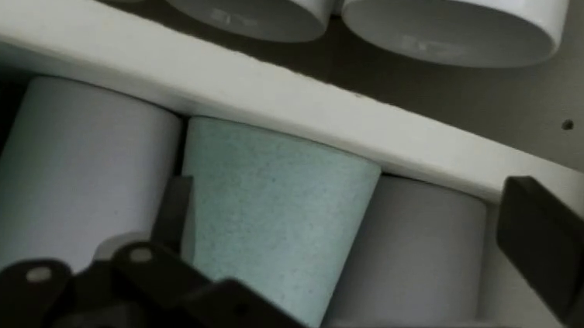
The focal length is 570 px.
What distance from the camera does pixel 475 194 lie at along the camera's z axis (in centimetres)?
26.4

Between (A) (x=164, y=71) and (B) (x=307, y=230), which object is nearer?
(A) (x=164, y=71)

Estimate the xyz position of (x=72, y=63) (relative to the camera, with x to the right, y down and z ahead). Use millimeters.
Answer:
(-66, -30, 164)

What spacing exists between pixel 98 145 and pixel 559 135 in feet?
0.704

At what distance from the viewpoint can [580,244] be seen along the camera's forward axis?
5.23 inches

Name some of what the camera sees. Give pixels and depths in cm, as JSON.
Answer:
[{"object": "pale tumbler", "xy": [76, 171], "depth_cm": 22.0}, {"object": "top shelf", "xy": [208, 70], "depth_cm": 17.6}, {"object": "mint-green speckled cup", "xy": [278, 201], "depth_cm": 21.7}, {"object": "grey cup", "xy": [416, 247], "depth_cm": 27.0}]

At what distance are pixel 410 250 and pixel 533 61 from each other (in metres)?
0.105

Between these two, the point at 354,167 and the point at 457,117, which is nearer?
the point at 354,167

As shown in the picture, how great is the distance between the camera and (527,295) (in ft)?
0.912

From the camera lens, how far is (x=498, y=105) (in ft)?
1.051

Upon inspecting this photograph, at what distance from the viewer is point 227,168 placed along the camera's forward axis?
0.725 ft

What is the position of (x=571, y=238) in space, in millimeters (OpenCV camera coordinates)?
(61, 16, 134)

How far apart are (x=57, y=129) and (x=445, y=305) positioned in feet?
0.614

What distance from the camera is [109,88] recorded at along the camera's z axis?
0.222 metres

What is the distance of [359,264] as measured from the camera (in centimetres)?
27.1

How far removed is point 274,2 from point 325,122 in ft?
0.417

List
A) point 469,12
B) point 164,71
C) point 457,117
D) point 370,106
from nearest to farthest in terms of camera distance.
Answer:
point 164,71
point 370,106
point 469,12
point 457,117

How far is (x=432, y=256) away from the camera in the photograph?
27.1 cm
